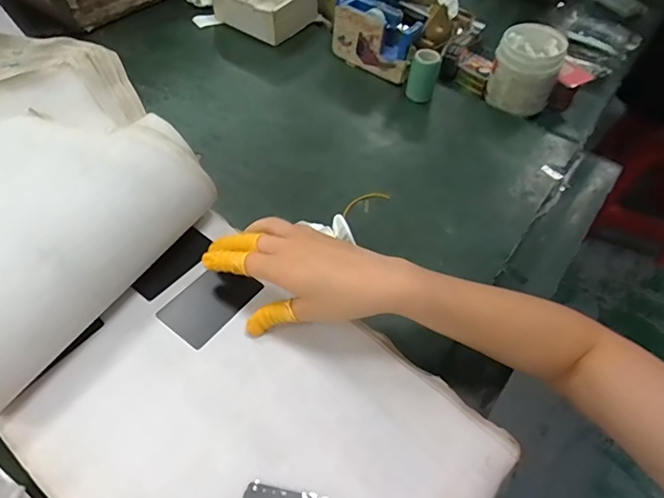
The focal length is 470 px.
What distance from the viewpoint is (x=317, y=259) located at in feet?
1.221

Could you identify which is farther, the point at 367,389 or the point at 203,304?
the point at 203,304

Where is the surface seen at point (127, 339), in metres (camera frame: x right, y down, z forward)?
(-0.173, 0.076, 0.394)

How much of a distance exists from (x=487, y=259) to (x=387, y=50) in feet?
1.243

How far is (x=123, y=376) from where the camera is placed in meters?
0.373

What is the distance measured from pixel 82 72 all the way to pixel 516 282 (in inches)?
23.22

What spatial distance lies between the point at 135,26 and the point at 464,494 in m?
0.807

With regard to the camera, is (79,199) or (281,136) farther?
(281,136)

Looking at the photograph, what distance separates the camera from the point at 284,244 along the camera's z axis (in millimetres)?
392

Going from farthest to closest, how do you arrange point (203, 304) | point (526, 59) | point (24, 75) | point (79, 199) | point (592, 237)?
point (592, 237) → point (526, 59) → point (24, 75) → point (203, 304) → point (79, 199)

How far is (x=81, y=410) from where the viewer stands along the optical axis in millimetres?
353

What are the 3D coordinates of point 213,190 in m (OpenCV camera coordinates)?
(-0.112, -0.055, 0.443)

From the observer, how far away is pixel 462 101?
2.320ft

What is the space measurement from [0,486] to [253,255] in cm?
25.6

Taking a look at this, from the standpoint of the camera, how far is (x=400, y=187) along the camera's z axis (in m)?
0.572

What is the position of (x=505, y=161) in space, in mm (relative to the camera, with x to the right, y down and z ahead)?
(223, -113, 602)

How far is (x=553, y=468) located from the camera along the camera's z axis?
1.160m

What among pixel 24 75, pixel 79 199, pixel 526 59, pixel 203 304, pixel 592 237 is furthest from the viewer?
pixel 592 237

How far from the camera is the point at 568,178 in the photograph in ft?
2.030

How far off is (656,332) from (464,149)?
111.3 cm

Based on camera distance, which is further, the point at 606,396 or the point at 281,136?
the point at 281,136

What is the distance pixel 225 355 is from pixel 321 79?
483 mm

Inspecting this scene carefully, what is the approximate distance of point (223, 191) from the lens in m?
0.574
